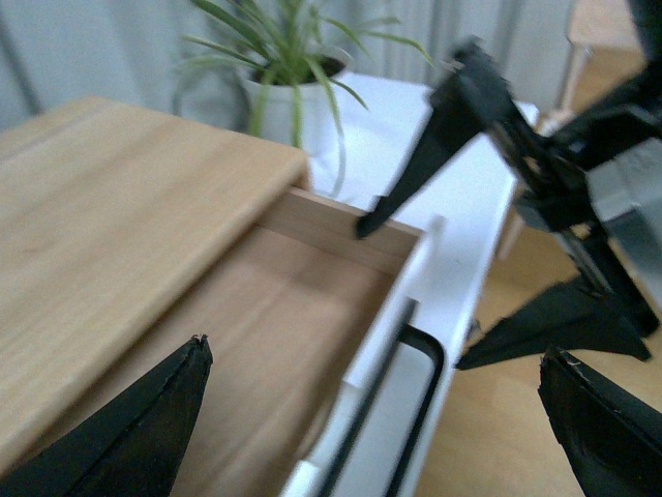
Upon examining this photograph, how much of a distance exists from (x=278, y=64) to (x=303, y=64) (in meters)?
0.038

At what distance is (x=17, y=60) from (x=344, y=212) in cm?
34.7

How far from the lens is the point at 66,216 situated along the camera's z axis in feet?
0.925

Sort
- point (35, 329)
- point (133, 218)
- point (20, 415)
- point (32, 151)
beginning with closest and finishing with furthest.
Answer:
point (20, 415) → point (35, 329) → point (133, 218) → point (32, 151)

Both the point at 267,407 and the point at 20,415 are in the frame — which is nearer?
the point at 20,415

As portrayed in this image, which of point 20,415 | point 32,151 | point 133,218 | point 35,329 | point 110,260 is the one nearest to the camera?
point 20,415

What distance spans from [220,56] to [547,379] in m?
0.620

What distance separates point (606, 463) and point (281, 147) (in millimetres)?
305

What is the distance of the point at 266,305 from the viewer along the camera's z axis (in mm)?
322

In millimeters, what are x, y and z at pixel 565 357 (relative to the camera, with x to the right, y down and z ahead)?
(52, 23, 90)

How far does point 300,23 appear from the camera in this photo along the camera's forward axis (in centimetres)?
63.7

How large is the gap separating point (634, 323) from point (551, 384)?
0.111 m

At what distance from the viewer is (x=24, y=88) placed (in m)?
0.401

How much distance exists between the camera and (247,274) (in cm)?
34.6

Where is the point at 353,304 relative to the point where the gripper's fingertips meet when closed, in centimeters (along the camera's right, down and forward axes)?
(0.8, 1.7, 21.6)

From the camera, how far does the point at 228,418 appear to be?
261 millimetres

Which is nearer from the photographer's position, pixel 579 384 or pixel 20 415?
pixel 579 384

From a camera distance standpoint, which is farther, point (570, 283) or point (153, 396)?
point (570, 283)

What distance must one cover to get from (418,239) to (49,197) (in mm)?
272

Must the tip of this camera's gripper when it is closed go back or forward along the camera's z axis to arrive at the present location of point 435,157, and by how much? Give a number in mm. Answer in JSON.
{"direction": "forward", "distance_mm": 92}

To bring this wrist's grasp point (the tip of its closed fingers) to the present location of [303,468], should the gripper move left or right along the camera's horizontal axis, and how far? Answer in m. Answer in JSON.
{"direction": "left", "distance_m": 0.021}

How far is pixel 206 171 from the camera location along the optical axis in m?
0.317

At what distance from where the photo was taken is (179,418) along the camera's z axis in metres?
0.086

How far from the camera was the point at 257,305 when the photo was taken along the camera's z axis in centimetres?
32.3

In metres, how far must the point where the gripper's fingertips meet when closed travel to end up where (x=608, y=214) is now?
0.099

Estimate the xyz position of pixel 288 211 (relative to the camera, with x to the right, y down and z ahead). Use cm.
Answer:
(-3.6, -3.6, 35.3)

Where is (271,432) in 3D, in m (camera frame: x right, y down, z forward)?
(-0.037, 0.110, 0.255)
